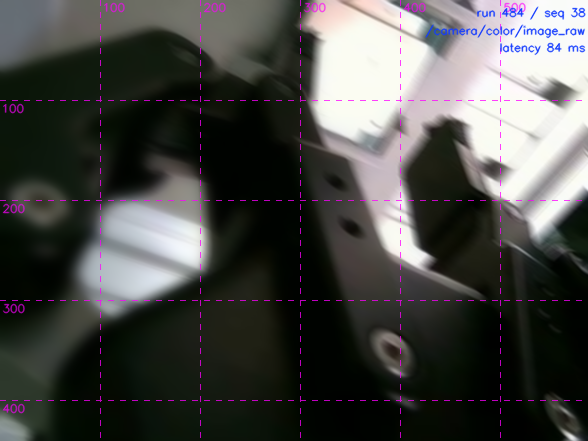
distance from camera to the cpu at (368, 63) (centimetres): 16.8
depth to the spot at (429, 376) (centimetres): 6.9
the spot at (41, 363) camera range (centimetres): 6.4
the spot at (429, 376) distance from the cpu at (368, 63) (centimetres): 12.2
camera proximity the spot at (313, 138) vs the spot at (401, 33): spot at (313, 138)
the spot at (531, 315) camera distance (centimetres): 8.9
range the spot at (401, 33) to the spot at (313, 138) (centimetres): 7.6
